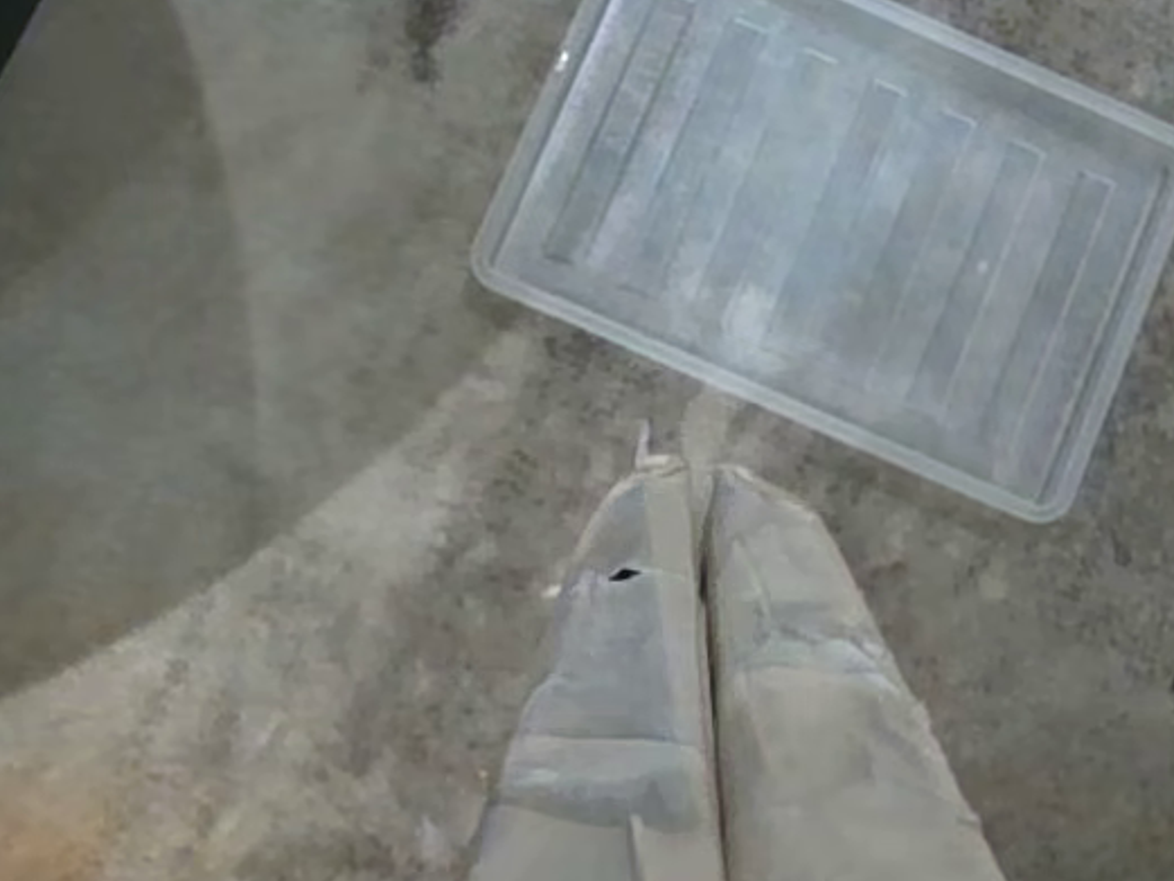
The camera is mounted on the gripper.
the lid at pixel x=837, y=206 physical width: 18.7 cm.
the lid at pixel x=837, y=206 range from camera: 62.8 cm.
